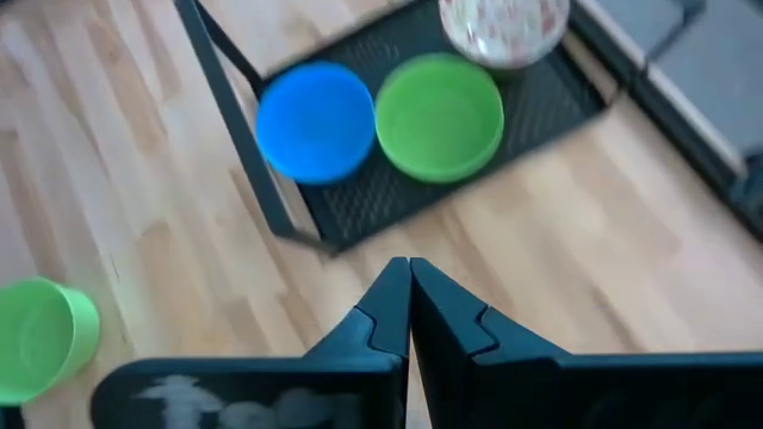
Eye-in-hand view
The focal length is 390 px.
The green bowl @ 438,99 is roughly 11.9 cm across.
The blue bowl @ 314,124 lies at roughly 42.4 cm from the camera.
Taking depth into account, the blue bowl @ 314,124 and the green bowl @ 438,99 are 13.6 cm apart.
